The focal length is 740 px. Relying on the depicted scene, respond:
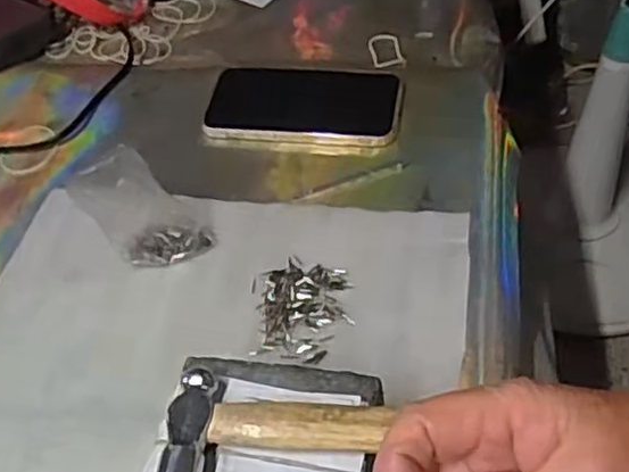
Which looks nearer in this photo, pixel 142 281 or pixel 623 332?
pixel 142 281

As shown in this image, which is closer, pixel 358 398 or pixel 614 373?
pixel 358 398

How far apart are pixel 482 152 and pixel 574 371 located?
0.537 metres

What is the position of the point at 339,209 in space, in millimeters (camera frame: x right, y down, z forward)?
(17, -18, 508)

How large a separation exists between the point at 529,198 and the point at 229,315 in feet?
2.522

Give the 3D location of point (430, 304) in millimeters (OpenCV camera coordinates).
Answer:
(71, 42, 453)

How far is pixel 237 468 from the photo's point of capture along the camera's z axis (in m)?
0.337

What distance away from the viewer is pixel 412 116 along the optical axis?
55.2cm

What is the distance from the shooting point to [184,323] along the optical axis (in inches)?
18.17

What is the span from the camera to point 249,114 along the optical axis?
562 millimetres

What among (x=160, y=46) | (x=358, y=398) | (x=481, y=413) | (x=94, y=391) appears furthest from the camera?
(x=160, y=46)

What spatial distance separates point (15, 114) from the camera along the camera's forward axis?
61.4 centimetres

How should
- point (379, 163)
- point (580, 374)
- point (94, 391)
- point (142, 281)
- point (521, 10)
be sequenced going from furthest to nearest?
point (521, 10), point (580, 374), point (379, 163), point (142, 281), point (94, 391)

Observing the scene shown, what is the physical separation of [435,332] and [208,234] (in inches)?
6.48

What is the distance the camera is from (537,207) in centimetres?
110.7

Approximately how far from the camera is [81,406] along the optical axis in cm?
42.9

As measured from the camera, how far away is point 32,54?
25.68 inches

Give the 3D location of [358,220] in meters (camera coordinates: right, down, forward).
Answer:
(0.030, -0.011, 0.501)

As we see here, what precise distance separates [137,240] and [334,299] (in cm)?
13.2

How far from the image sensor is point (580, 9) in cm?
137.3

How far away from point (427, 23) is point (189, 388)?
430mm

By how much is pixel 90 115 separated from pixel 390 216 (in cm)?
25.8

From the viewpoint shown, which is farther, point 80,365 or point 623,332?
point 623,332
